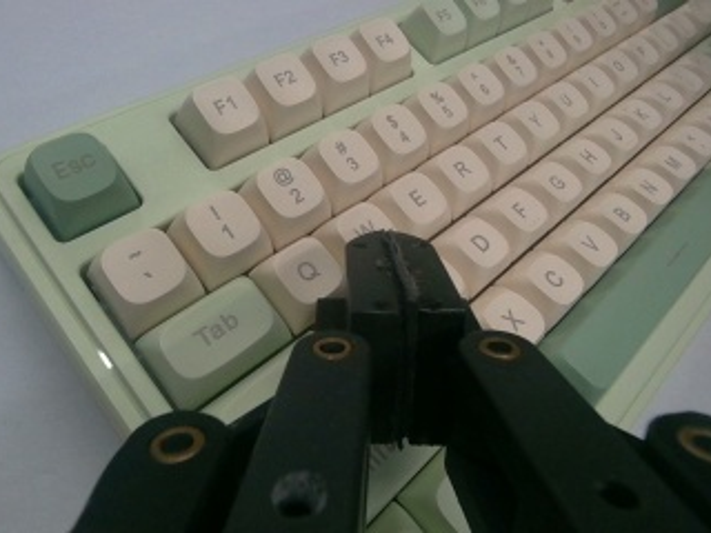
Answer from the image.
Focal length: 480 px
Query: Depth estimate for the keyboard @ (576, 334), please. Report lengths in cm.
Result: 12 centimetres
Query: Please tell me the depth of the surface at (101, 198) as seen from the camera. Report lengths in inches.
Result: 4 inches
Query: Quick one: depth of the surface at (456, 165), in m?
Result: 0.13 metres
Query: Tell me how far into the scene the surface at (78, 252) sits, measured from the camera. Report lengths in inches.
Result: 4 inches
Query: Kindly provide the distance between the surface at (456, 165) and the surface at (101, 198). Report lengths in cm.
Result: 9 centimetres
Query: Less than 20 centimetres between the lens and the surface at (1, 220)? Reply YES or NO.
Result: YES
